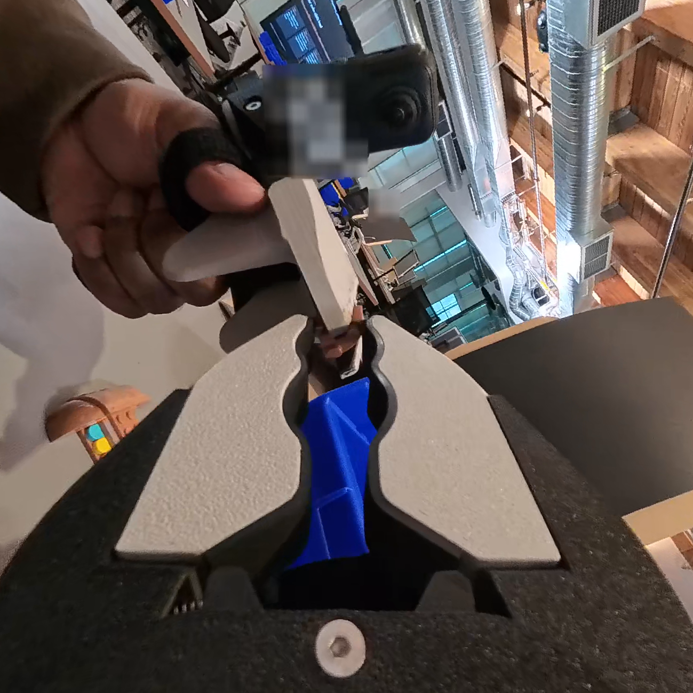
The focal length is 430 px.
nearer item, the surface at (202,177) vs the surface at (642,25): surface at (202,177)
camera range to the surface at (304,341) (inches): 5
d_depth(the surface at (648,202), the surface at (33,532)) (inches): 172
the surface at (116,415) range from camera (inches): 9
